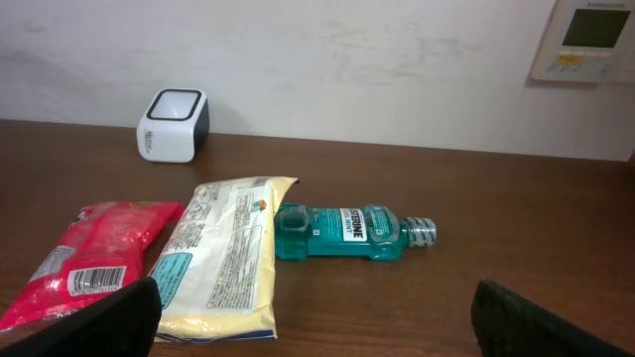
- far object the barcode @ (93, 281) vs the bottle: The bottle.
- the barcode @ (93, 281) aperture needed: 2.2 cm.
